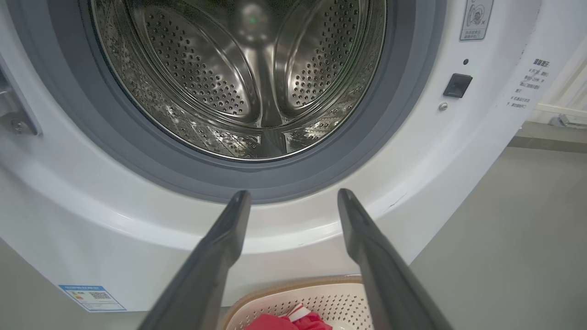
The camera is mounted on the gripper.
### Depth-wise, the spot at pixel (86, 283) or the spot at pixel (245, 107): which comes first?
The spot at pixel (86, 283)

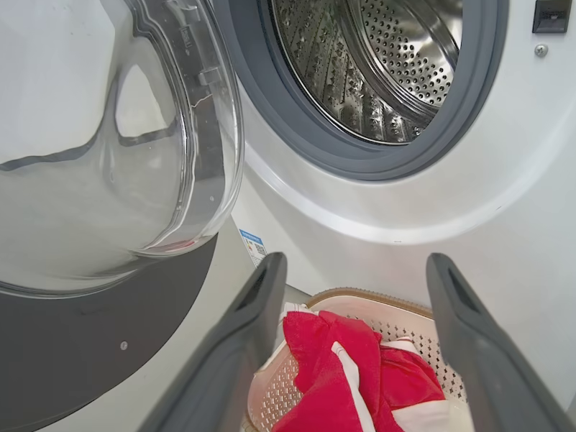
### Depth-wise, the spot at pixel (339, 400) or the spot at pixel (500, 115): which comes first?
The spot at pixel (500, 115)

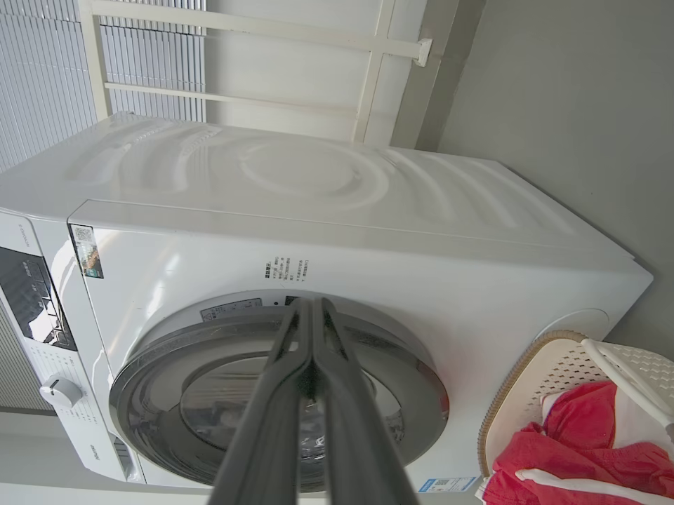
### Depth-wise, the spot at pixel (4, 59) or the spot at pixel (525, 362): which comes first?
The spot at pixel (525, 362)

